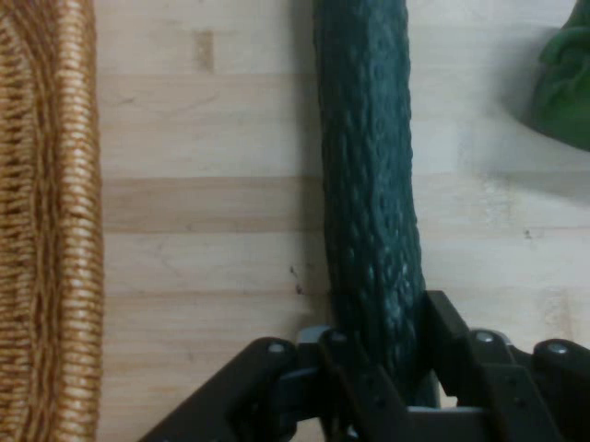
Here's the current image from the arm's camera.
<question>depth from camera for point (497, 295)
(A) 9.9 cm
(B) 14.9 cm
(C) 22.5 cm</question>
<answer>(C)</answer>
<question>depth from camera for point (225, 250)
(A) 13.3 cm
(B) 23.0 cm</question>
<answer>(B)</answer>
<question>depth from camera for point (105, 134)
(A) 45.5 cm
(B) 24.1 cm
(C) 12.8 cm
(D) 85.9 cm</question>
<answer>(B)</answer>
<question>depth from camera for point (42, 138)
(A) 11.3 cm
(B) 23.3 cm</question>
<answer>(B)</answer>
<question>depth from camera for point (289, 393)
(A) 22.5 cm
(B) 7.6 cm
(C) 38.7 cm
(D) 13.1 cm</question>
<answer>(D)</answer>
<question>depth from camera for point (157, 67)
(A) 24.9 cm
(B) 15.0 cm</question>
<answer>(A)</answer>
